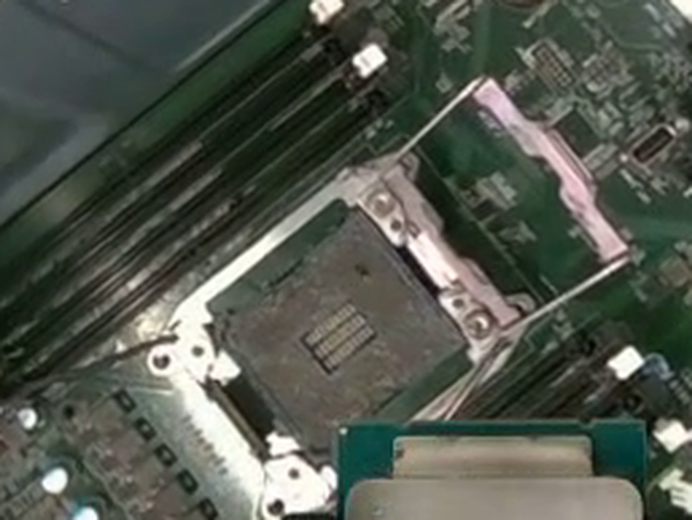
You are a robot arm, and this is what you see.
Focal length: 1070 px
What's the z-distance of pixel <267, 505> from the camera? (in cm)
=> 33 centimetres
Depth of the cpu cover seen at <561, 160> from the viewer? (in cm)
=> 32 centimetres
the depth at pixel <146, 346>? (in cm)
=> 33 centimetres
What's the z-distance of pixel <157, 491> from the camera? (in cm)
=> 33 centimetres
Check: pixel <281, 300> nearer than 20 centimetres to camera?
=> nope
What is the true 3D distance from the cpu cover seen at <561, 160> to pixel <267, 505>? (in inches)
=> 5 inches
